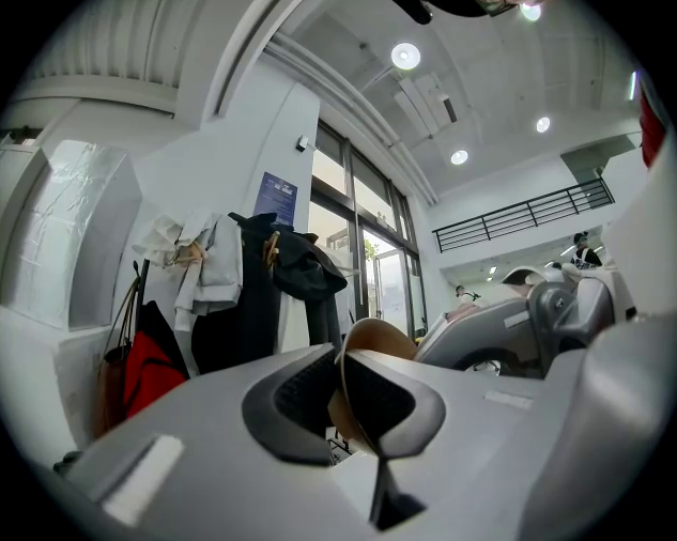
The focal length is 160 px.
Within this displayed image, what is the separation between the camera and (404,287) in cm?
332.1

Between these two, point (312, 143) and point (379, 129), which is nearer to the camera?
point (312, 143)

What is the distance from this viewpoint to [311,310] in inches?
28.36

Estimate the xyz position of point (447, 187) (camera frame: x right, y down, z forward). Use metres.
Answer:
(4.101, -3.082, 4.949)

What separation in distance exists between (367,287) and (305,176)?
152.2 cm

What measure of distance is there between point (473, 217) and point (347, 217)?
4.651m

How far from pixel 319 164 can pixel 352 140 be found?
5.493ft

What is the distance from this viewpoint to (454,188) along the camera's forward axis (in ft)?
16.032

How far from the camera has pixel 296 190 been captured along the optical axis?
1.275m

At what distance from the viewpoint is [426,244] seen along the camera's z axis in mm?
4211

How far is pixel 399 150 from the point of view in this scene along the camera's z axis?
3490mm

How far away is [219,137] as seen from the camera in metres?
0.839

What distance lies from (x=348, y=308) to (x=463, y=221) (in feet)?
18.259

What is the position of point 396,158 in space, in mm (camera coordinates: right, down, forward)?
(1611, -3081, 3757)

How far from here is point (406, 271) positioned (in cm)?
338.5

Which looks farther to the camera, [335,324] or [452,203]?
[452,203]

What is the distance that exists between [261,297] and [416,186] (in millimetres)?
5838

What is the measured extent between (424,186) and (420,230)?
1735mm

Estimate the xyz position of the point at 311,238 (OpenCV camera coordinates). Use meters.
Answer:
(-0.159, -0.189, 0.936)

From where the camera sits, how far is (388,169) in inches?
154.99

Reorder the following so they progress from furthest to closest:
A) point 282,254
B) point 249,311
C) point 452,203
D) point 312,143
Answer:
point 452,203, point 312,143, point 282,254, point 249,311

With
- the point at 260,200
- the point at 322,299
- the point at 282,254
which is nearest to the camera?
the point at 282,254

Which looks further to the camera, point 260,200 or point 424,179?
point 424,179
